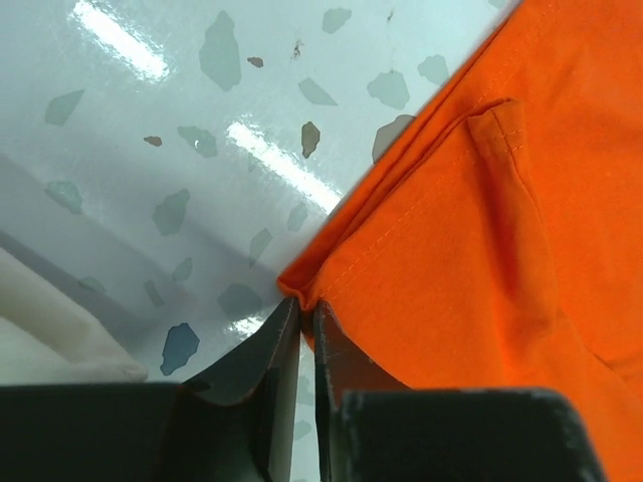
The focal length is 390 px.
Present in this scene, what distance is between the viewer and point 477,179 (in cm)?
16.8

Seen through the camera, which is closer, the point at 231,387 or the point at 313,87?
the point at 231,387

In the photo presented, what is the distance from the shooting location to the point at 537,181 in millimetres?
185

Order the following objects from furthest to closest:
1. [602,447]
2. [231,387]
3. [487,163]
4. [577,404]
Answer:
[602,447] > [577,404] > [487,163] > [231,387]

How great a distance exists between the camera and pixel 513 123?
0.157m

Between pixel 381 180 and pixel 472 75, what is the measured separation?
5.5 cm

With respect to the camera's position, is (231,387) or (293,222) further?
(293,222)

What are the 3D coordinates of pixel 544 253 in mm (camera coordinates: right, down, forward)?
(99, 4, 177)

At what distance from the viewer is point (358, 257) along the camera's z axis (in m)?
0.159

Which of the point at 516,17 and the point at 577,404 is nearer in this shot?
the point at 516,17

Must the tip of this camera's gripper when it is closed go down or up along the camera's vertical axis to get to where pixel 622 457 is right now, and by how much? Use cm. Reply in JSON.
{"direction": "down", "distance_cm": 11.6}

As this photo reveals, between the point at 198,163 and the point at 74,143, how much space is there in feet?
0.117

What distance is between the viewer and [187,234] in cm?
13.5

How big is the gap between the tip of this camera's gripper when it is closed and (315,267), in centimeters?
1.7

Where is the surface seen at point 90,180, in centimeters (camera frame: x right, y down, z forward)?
(-7.3, -2.0, 12.0)

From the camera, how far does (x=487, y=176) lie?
16.7 cm

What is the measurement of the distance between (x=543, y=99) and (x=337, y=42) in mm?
97

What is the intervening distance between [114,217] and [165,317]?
40mm

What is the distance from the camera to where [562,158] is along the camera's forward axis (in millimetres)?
187

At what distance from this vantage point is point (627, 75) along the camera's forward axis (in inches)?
7.31

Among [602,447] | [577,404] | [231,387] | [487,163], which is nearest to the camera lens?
[231,387]

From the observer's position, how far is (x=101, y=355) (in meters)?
0.103

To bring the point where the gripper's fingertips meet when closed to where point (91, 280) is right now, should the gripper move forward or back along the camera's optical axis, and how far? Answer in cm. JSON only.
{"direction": "back", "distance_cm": 2.0}

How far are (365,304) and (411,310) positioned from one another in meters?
0.023

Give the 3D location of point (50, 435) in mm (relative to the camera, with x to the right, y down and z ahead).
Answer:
(-22, 15, 31)

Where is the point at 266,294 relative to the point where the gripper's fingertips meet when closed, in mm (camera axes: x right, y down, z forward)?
(-16, -5, 4)

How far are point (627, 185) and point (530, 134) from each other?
0.081 metres
